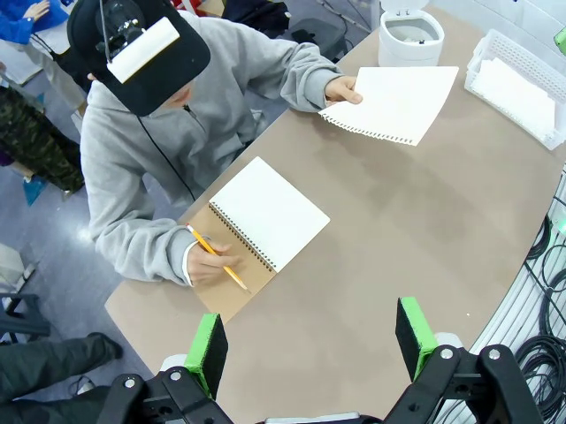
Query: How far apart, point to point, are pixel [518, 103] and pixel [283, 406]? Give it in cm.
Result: approx. 84.3 centimeters
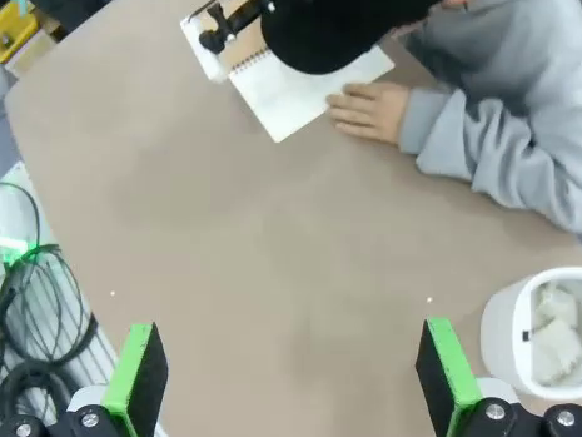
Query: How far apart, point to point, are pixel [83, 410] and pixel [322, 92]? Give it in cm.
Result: approx. 59.2 centimeters
